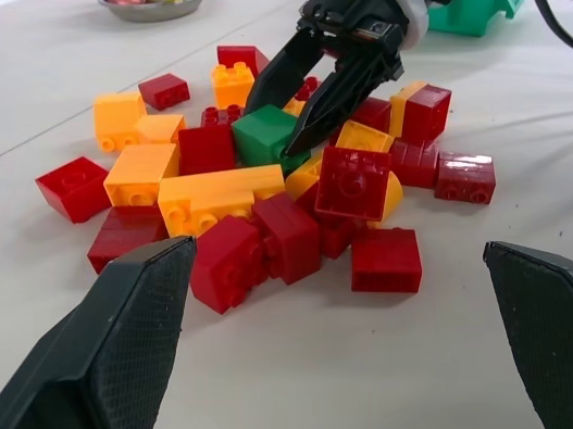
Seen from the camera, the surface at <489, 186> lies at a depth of 24 cm.
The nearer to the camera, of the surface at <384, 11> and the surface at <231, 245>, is the surface at <231, 245>.
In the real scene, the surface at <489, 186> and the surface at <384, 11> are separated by 12 cm, point to point.
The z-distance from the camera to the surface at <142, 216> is 24 cm.
